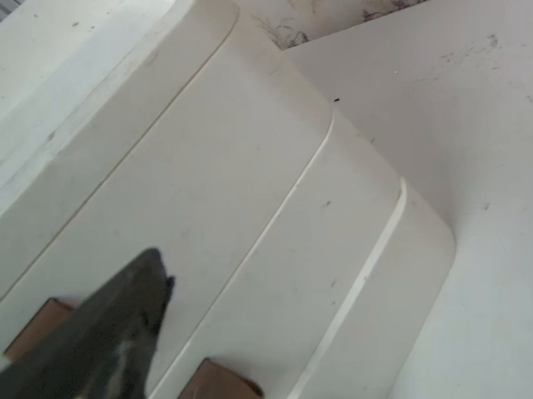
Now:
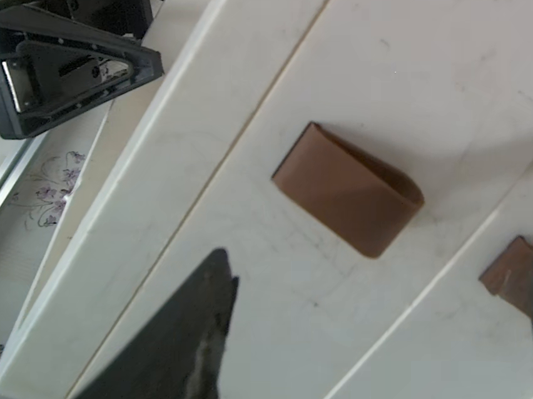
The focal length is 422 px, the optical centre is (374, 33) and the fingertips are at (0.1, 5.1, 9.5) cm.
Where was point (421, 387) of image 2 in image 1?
out of view
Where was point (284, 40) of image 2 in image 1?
[40, 240]
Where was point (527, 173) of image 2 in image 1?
[211, 308]
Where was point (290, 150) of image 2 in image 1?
[27, 325]
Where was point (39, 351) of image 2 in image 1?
out of view
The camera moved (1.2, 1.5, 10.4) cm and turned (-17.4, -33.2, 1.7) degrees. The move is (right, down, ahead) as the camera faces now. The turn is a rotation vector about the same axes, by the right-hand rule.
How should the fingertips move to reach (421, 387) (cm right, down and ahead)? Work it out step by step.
Match in image 1: out of view, so can't triangulate
Estimated depth ≈ 15.0 cm
Right of the camera ≈ 1.7 cm
Down from the camera ≈ 11.8 cm
From the fingertips = (right, down, depth) - fingertips = (1.7, 11.8, 15.0) - (0.1, 5.1, 9.5) = (1.6, 6.7, 5.5) cm
Would closing now pinch that exact spot? no
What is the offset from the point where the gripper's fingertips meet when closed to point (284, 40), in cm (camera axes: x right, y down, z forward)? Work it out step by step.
Match in image 1: (40, 240)
Lens distortion: small
Without the rotation = (40, 240) rotated by (17.4, 33.2, -1.7) degrees = (351, 74)
Shift in x = 351 - 284 = 67 px
Pixels from centre = 351 - 374 = -23 px
Depth = (focal length * move right - pixels from centre * move ahead) / shift = (422 * 1.2 - (-23) * 10.4) / 67 = (506.4 - (-239.2)) / 67 = 745.6 / 67 = 11.1 cm
Right of the camera = (x - centre x) * depth / focal length = (284 - 374) * 11.1 / 422 = -2.4 cm
Down from the camera = (y - centre y) * depth / focal length = (40 - 33) * 11.1 / 422 = 0.2 cm
From the fingertips = (right, down, depth) - fingertips = (-2.4, 0.2, 11.1) - (0.1, 5.1, 9.5) = (-2.5, -4.9, 1.6) cm
Would closing now pinch that exact spot? no
